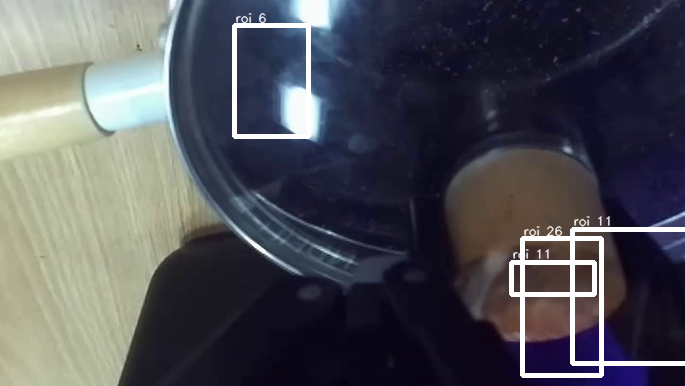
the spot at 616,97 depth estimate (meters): 0.16
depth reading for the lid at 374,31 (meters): 0.15
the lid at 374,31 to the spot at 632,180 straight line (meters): 0.08
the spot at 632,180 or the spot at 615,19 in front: spot at 615,19
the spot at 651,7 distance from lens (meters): 0.14
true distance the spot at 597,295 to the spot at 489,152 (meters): 0.04
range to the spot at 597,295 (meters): 0.14
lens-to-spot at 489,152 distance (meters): 0.16
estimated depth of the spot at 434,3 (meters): 0.15
